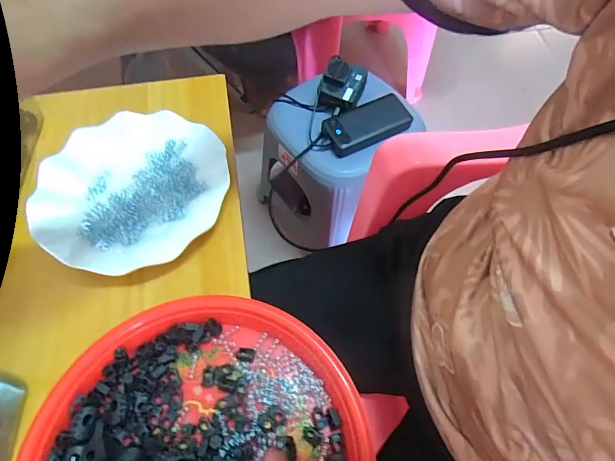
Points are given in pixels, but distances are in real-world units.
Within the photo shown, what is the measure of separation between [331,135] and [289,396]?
0.476 m

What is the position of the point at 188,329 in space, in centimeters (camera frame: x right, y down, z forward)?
(-10.0, 8.4, 31.8)

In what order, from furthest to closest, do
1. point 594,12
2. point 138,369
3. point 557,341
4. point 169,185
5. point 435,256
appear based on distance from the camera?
point 169,185, point 435,256, point 138,369, point 557,341, point 594,12

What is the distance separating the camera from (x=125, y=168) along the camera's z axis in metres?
0.401

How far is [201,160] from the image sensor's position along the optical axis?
15.53 inches

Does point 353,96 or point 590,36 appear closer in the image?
point 590,36

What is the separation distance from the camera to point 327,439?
0.285 metres

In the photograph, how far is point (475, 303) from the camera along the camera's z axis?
11.13 inches

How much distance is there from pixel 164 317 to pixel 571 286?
0.931ft

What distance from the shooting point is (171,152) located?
40.4cm

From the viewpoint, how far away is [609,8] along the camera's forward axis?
177 mm

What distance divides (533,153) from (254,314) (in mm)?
232

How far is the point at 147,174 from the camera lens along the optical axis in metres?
0.392

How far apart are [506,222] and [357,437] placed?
17.8 centimetres

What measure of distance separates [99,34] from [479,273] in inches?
11.40

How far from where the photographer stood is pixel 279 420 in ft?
0.954

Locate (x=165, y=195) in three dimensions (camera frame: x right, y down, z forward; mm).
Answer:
(-142, -35, 379)

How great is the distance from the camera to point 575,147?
207 mm

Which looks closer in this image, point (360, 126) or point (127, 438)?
point (127, 438)

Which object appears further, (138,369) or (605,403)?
(138,369)

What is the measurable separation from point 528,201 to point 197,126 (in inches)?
12.73

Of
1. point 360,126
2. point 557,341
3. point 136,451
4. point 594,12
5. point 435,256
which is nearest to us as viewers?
point 594,12

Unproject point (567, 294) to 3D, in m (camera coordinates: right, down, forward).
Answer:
(0.139, 0.034, 0.202)
